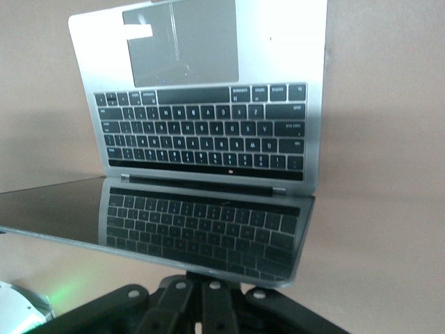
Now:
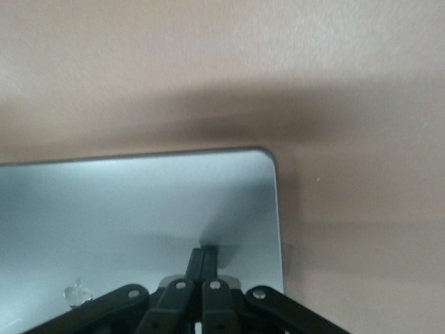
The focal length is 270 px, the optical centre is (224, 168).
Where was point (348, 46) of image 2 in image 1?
out of view
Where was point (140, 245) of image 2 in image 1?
[231, 48]
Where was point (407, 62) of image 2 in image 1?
out of view
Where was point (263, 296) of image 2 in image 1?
on the gripper
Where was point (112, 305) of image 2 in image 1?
on the gripper
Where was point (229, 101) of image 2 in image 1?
out of view
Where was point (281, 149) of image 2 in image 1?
out of view
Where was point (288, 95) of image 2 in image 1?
out of view
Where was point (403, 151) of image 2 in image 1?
out of view
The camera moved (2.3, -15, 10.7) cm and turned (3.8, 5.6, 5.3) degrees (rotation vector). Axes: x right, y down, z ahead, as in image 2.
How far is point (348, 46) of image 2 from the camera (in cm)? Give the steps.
Match in image 1: out of view, so can't triangulate
Depth ≈ 11.9 cm
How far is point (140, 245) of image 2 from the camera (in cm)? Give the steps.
Match in image 1: (231, 48)
Lens distortion: small
Corrected for the turn = (231, 48) rotated by (-3.8, -5.6, -5.3) degrees = (195, 69)
Disparity in y = 69 - 245 = -176 px
Pixels from centre = 69 - 168 = -99 px
Depth = (focal length · move down - pixels from centre · move ahead) / disparity = (270 · (-15) - (-99) · 10.7) / (-176) = (-4050 - (-1059.3)) / (-176) = -2990.7 / (-176) = 17.0 cm
